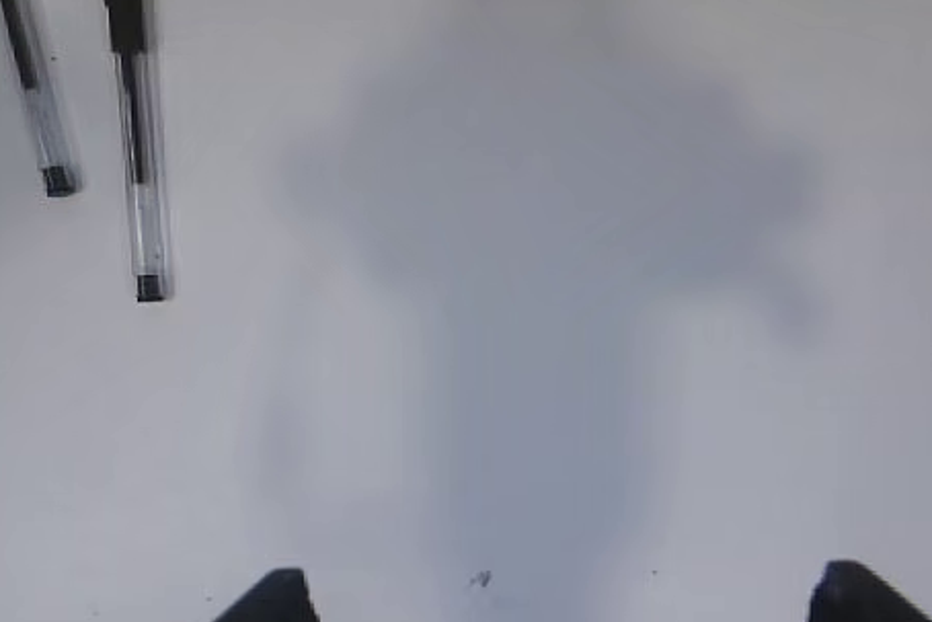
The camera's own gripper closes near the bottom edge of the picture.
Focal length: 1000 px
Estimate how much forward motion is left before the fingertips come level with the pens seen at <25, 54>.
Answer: Along where the gripper points, the separation between its tips and the pens seen at <25, 54> is 26.1 centimeters.
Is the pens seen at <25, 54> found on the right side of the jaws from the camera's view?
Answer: no
